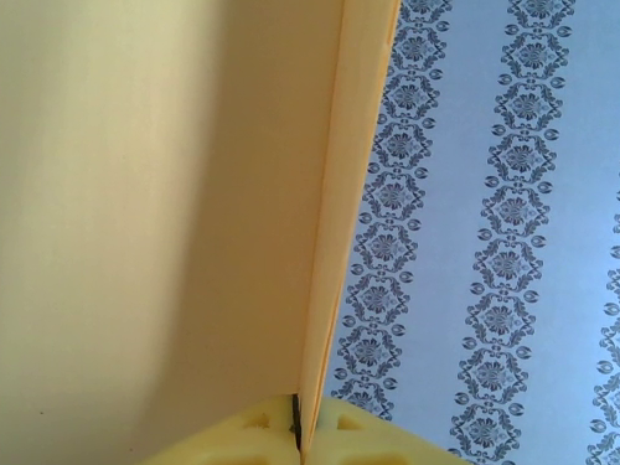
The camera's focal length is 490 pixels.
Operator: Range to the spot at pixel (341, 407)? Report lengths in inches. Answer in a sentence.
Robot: From the viewpoint of this photo, the spot at pixel (341, 407) is 3.3 in away.
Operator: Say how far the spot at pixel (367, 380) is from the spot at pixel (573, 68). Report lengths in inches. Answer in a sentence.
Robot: Measured in 3D, the distance from the spot at pixel (367, 380) to the spot at pixel (573, 68) is 16.3 in.
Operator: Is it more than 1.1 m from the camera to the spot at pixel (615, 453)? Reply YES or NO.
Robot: NO.
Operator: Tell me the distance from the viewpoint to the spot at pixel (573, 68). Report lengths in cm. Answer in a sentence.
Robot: The distance from the camera to the spot at pixel (573, 68) is 54.3 cm.
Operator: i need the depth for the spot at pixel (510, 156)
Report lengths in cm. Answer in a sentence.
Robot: The camera sees the spot at pixel (510, 156) at a depth of 54.4 cm.
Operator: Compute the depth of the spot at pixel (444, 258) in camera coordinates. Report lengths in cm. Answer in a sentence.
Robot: The spot at pixel (444, 258) is at a depth of 54.4 cm.
